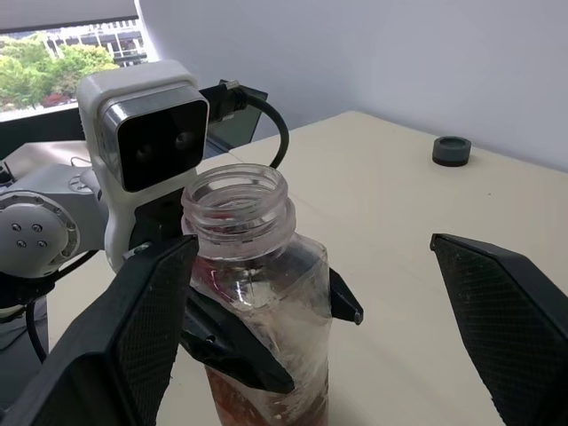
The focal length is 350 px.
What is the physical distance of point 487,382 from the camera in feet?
0.258

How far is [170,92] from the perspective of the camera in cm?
13.4

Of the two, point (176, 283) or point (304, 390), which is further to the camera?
point (304, 390)

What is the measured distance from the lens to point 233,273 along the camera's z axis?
12.9 cm

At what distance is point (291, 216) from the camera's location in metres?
0.140

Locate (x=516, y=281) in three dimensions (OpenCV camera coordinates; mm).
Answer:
(46, 13, 68)

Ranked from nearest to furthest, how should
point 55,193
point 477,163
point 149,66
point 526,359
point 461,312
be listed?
point 526,359
point 461,312
point 149,66
point 55,193
point 477,163

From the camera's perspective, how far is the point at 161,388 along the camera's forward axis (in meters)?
0.073

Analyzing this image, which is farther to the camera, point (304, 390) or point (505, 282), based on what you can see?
point (304, 390)

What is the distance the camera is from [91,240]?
22.8 cm

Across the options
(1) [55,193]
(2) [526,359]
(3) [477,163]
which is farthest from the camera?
(3) [477,163]

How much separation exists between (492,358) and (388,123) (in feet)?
2.564

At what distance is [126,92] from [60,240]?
138 mm

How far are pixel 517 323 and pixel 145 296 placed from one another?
72 millimetres

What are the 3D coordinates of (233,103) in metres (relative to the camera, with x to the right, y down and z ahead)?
(-0.022, -0.053, 0.165)

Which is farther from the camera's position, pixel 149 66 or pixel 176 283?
pixel 149 66

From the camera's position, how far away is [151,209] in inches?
6.33

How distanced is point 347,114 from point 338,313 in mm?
759

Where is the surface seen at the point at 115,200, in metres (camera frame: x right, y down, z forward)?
(-0.072, -0.007, 0.154)

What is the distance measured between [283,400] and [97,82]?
0.461 ft

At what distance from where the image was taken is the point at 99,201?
0.213 metres

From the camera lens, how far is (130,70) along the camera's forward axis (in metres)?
0.132

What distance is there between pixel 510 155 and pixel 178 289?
0.705 meters
